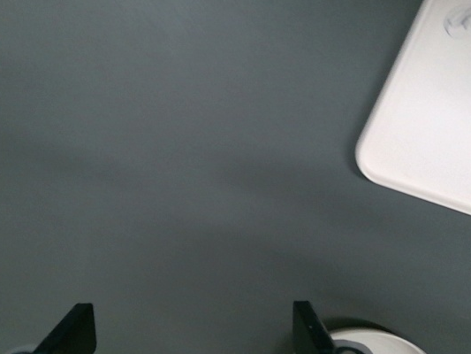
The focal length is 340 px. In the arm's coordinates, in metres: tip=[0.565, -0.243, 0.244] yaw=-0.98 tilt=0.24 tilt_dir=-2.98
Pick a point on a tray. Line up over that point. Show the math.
Tray: pixel (444, 111)
Where the gripper would land: (228, 184)
Gap right in the image ~ 0.222 m
Gap up in the image ~ 0.082 m
Image right, in the arm's axes = (cos(yaw), sin(yaw)) = (cos(-0.98), sin(-0.98)) = (0.557, -0.830)
Image up, in the arm's axes = (-sin(yaw), cos(yaw)) = (0.830, 0.557)
Move = gap right * image right + gap up * image up = 0.222 * (0.557, -0.830) + 0.082 * (0.830, 0.557) = (0.192, -0.139) m
New position = tip + move = (0.565, -0.243) + (0.192, -0.139) = (0.757, -0.382) m
Length of the move = sqrt(0.192**2 + (-0.139)**2) = 0.237 m
Already lined up (within 0.02 m)? 0.237 >= 0.02, so no
